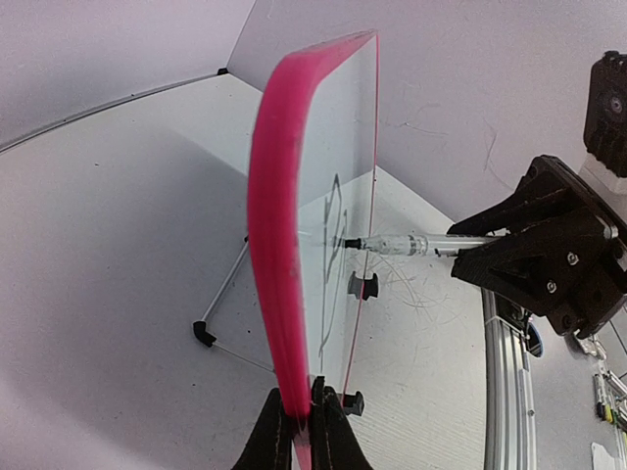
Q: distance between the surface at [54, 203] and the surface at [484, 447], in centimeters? Approx. 58.8 centimeters.
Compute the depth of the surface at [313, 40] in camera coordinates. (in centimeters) Approx. 66.2 centimeters.
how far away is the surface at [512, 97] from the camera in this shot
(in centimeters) Approx. 56.8 centimeters.
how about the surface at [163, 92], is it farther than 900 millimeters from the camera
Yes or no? No.
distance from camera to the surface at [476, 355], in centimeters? Approx. 43.5 centimeters.
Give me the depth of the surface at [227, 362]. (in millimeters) Approx. 277 millimeters.
